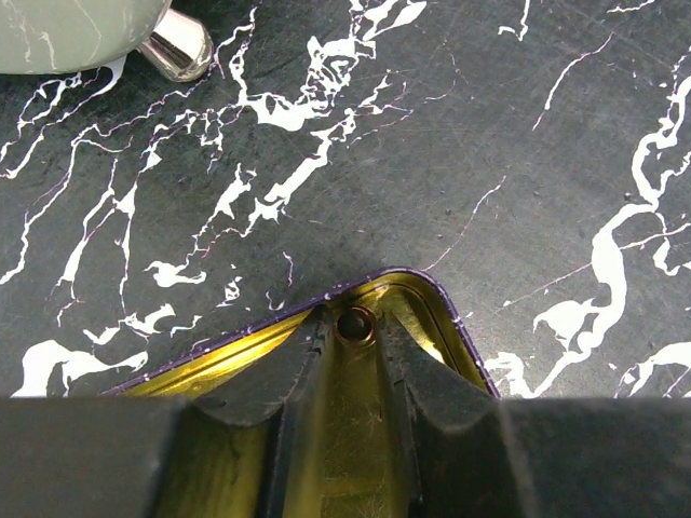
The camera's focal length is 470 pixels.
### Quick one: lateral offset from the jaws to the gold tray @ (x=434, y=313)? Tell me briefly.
0.029 metres right.

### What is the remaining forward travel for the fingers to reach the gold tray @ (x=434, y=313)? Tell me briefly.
That'd be 0.012 metres.

